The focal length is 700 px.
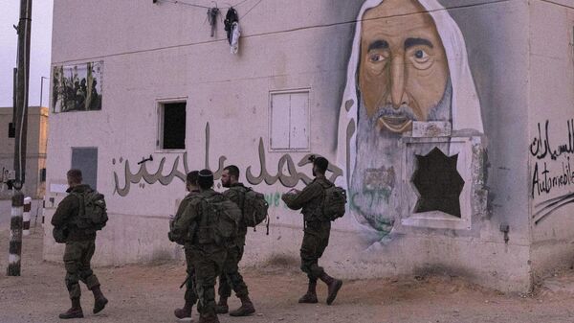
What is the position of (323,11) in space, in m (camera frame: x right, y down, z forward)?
(0.53, -2.14, 10.03)

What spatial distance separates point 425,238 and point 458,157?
111cm

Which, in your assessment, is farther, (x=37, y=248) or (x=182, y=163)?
(x=37, y=248)

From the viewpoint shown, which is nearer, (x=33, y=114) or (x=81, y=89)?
(x=81, y=89)

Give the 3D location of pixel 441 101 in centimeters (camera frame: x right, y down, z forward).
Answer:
(195, -76, 885)

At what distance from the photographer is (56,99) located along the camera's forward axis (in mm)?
13789

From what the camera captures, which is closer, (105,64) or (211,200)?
(211,200)

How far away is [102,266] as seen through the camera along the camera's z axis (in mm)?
12734

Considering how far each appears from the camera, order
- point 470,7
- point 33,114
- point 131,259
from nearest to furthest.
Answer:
1. point 470,7
2. point 131,259
3. point 33,114

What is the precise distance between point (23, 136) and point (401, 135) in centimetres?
633

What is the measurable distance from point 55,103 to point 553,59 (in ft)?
30.9

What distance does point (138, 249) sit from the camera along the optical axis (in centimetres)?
1221

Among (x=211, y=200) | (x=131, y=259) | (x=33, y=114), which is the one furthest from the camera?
(x=33, y=114)

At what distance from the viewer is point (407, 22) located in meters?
9.23

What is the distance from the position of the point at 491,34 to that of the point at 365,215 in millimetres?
2852

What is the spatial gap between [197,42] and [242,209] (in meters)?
4.81

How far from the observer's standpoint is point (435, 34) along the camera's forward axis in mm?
8961

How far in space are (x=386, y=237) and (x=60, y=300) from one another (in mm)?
4385

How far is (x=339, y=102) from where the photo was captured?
980 cm

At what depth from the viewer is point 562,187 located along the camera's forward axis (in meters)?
8.68

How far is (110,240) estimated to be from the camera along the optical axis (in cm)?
1269

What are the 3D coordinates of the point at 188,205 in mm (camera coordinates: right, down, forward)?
(-931, 418, 6641)

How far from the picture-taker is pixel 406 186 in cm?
910
